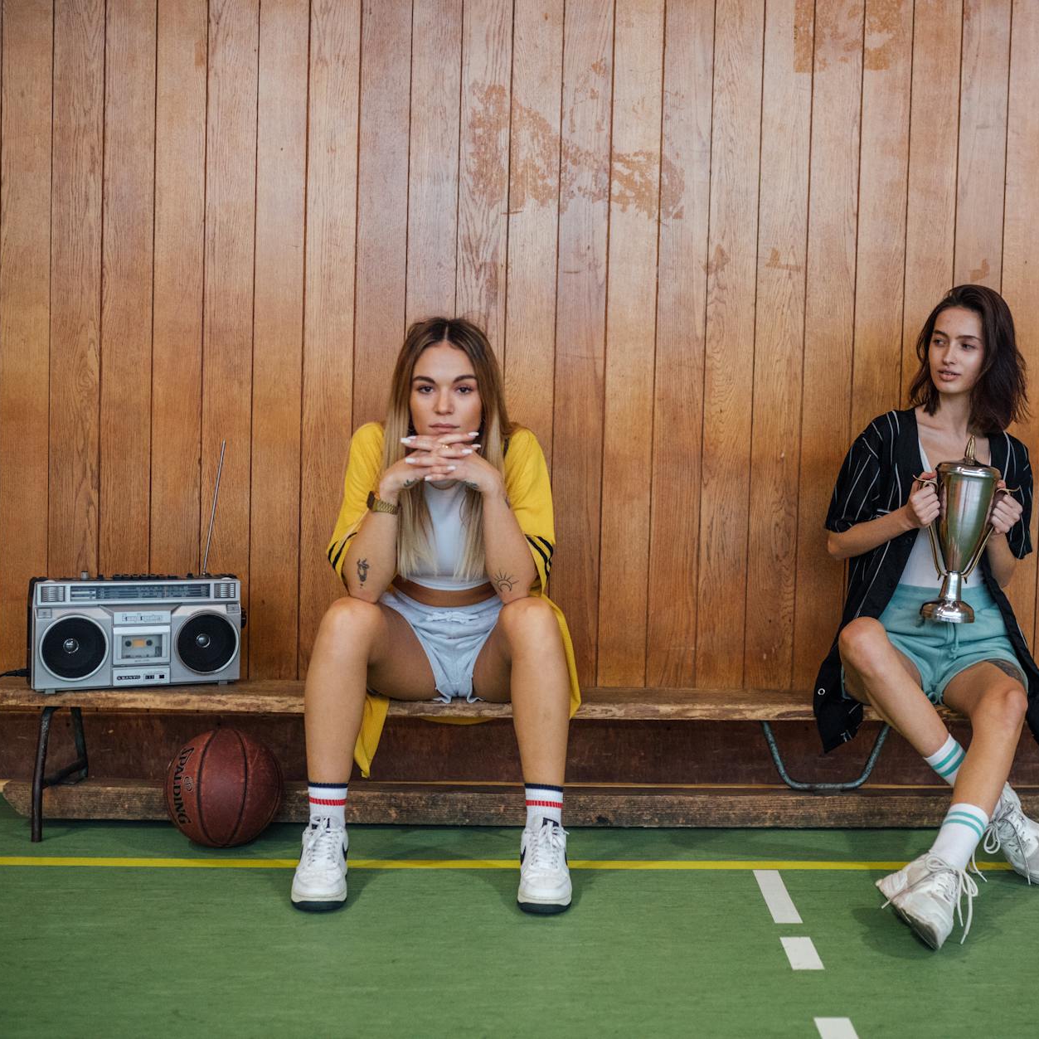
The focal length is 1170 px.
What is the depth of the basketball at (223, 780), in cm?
257.8
